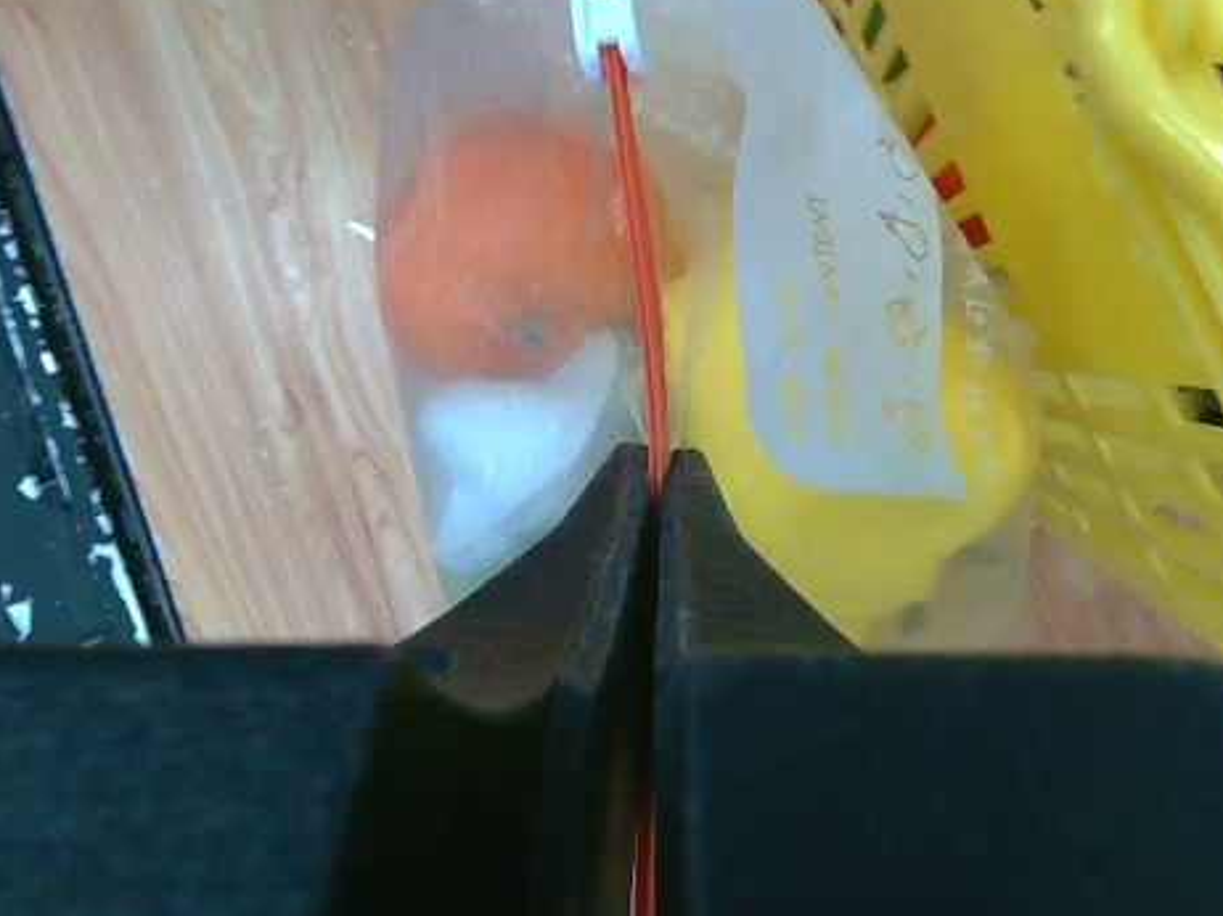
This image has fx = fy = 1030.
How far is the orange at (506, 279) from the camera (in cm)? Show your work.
Physical size: about 5.0 cm
Endpoints: (506, 115), (506, 377)
Apparent size = 377 - 115 = 262 px
Distance from the camera = focal length * physical size / apparent size = 1030 * 5.0 / 262 = 19.7 cm
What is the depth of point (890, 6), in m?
0.258
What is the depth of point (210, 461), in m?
0.350
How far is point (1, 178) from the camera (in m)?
0.356
